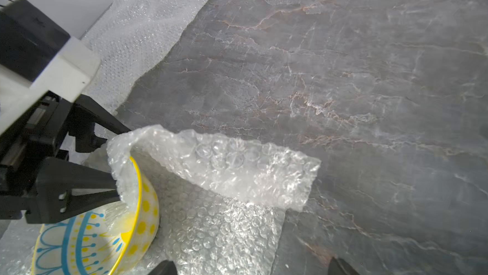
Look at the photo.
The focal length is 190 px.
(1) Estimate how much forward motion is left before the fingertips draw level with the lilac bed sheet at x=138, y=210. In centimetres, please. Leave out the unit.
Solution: Not in view
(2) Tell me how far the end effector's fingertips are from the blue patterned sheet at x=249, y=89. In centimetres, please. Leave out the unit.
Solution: Not in frame
(3) Is a cream bowl visible?
Solution: Yes
